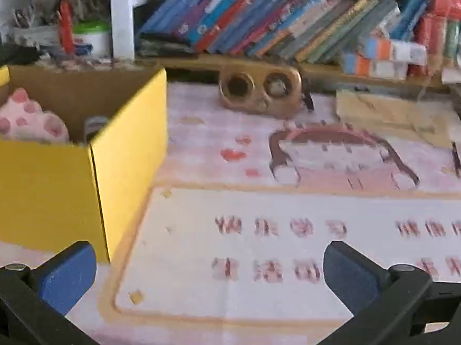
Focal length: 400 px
Input: the spot where the yellow cardboard box at (39, 196) is: what camera-relative move (left/right, up/down, forward/back) gets the fluffy pink plush toy at (21, 119) there?
A) 9.3 centimetres left, 7.9 centimetres up, 14.8 centimetres back
B) 9.3 centimetres right, 7.9 centimetres up, 14.8 centimetres back
C) 9.3 centimetres left, 7.9 centimetres down, 14.8 centimetres back
D) 9.3 centimetres right, 7.9 centimetres down, 14.8 centimetres back
Output: D
Input: Toward which side of the frame must the fluffy pink plush toy at (21, 119) be moved to get to the gold speaker at (250, 86)? Choose left or right.
A) left
B) right
Output: B
Input: Moving the gold speaker at (250, 86) so it sits at the yellow cardboard box at (39, 196): farther from the camera, or closer to the camera?
A) farther
B) closer
Output: B
